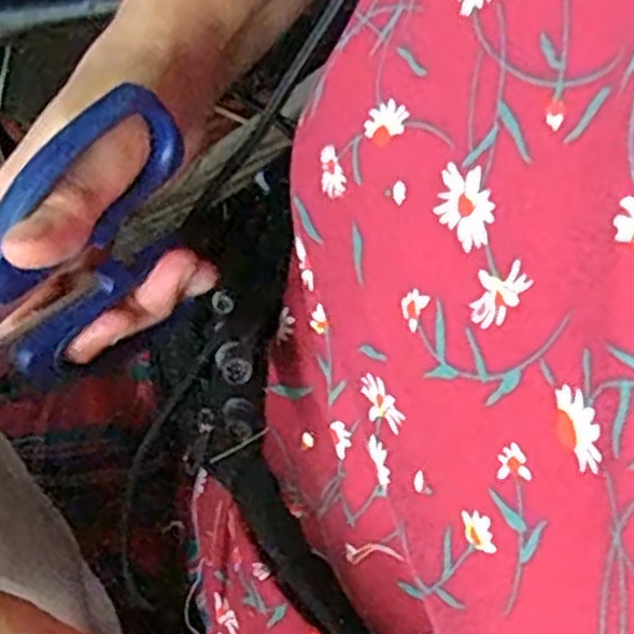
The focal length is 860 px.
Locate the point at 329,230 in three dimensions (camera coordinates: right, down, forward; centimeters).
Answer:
(0.4, -2.6, 26.8)

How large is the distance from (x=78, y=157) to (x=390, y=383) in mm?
110

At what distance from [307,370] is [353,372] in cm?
5.6

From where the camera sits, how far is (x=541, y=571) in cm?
19.4

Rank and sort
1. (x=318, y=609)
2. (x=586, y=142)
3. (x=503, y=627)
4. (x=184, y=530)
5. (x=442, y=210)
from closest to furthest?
(x=586, y=142) → (x=503, y=627) → (x=442, y=210) → (x=318, y=609) → (x=184, y=530)

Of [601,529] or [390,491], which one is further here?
[390,491]

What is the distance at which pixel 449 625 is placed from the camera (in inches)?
8.79

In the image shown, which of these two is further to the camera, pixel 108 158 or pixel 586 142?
pixel 108 158

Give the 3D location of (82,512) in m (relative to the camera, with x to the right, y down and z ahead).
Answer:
(-0.139, 0.117, 0.500)

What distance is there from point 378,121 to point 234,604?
0.748 ft

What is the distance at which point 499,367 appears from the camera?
207 millimetres

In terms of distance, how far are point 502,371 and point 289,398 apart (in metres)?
0.13

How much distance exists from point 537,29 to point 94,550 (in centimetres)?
40.5

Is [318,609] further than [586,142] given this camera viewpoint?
Yes

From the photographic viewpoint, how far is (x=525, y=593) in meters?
0.20

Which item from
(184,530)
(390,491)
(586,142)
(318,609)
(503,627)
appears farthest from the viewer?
(184,530)

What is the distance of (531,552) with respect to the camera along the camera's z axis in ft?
0.64

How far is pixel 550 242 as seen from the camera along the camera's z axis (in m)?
0.19

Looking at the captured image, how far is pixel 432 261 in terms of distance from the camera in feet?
0.75

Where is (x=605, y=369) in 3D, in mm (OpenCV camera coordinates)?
(58, 11, 173)

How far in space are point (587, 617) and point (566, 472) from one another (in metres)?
0.03

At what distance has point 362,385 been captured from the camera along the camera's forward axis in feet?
0.83

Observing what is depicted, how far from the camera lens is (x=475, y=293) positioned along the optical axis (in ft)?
0.70
